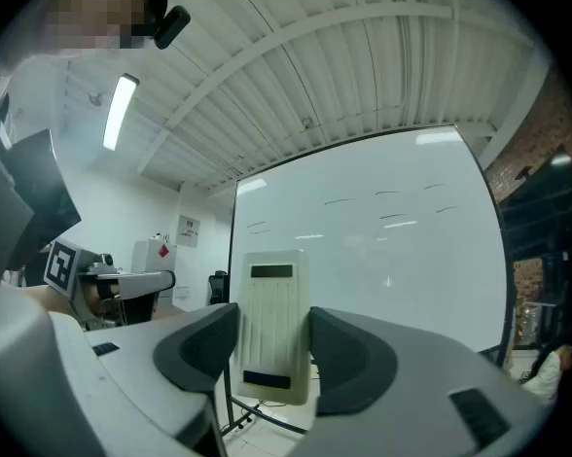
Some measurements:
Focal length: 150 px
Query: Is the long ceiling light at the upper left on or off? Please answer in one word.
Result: On
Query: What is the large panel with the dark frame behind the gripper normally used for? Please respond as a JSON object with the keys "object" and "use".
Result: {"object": "whiteboard", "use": "writing and drawing with erasable markers"}
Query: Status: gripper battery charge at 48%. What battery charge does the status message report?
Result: 48%
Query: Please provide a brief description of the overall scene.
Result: A gripper holds a pale, rounded rectangular object with dark strips between its two dark fingertips, in front of a large whiteboard on a stand. The room has white walls, a ribbed white ceiling with a lit lamp, and an area of brickwork on the right. Part of a person is visible at the lower right edge.
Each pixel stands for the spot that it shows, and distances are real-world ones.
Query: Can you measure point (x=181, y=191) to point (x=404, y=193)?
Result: about 3036 mm
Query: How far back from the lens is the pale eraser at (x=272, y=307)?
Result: about 92 mm
